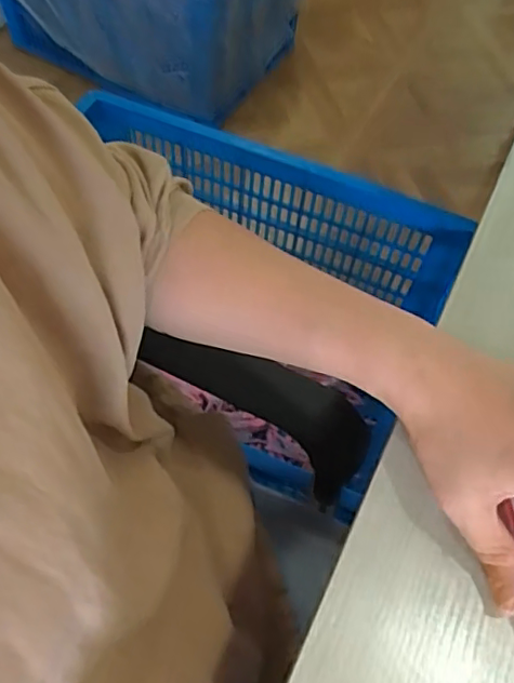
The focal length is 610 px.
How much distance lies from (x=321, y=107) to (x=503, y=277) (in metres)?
1.013

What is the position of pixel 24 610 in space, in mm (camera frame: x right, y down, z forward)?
(-82, 94, 222)

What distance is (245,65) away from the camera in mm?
1204

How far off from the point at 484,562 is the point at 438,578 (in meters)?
0.024

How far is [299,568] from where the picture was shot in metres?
0.478

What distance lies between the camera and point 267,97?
4.434 ft

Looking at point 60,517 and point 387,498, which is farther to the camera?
point 387,498

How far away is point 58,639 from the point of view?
9.36 inches

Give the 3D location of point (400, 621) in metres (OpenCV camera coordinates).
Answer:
(0.069, 0.134, 0.304)

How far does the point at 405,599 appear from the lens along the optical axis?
31.0 cm

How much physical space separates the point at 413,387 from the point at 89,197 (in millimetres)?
185

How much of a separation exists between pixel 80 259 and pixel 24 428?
7.7 cm

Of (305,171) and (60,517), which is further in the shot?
(305,171)

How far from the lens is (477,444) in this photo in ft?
0.989

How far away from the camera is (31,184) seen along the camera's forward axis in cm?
24.3

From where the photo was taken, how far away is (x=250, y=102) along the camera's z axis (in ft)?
4.420

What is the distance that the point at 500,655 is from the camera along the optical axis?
0.993ft

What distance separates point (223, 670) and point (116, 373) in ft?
0.638

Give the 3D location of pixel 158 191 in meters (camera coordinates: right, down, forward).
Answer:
(-0.058, -0.089, 0.357)

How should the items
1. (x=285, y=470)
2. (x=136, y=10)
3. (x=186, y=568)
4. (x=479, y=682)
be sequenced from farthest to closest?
(x=136, y=10), (x=285, y=470), (x=186, y=568), (x=479, y=682)

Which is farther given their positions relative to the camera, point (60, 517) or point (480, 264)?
point (480, 264)

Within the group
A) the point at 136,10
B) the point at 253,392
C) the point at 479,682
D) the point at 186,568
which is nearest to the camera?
the point at 479,682

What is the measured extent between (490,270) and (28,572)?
342 mm
